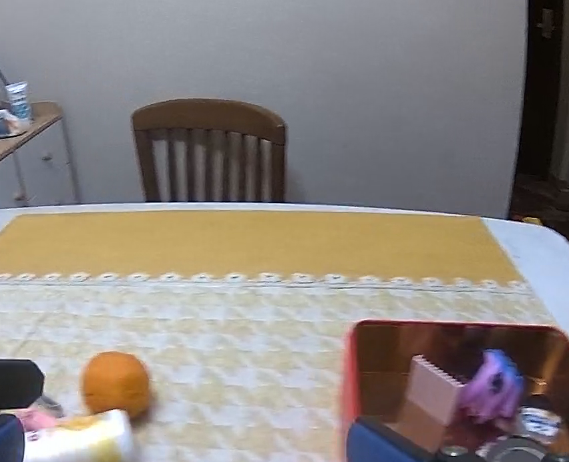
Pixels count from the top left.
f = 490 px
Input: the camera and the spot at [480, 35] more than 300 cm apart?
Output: No.
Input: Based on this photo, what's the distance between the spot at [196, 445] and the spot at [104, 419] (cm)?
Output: 7.4 cm.
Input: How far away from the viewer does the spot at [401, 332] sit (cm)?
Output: 36.1 cm.
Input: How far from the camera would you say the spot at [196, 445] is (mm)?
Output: 325 mm.
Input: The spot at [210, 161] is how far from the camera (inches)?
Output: 51.6 in.
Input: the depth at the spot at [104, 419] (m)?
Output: 0.285 m.
